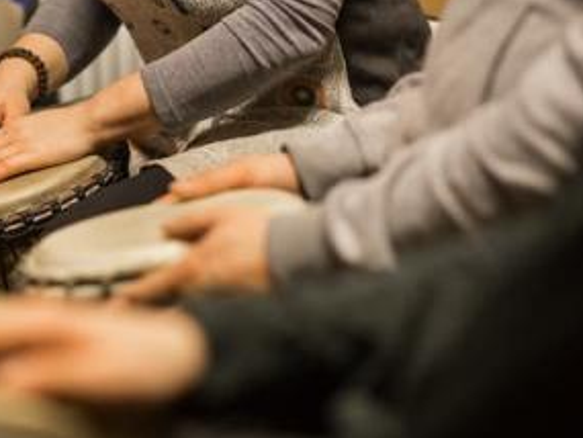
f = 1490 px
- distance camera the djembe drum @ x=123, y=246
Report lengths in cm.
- 147 cm.
